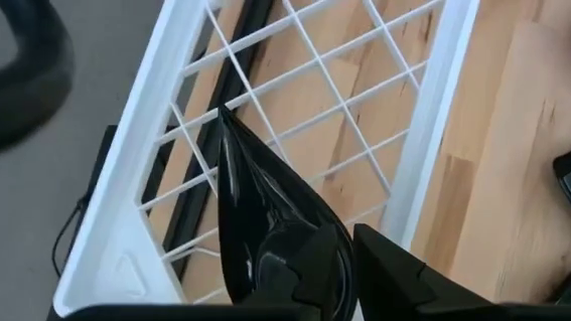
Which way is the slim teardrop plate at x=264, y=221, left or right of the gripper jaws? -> Left.
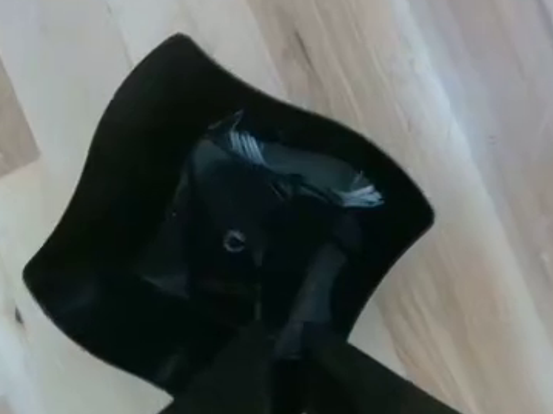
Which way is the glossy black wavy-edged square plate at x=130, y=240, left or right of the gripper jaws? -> Left.
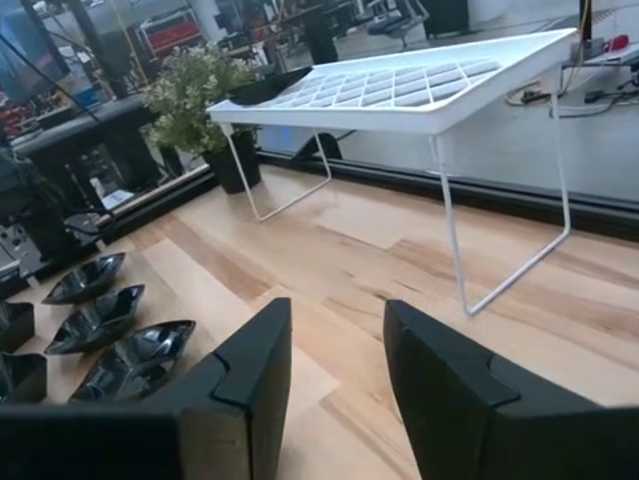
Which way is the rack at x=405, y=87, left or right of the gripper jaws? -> Right.
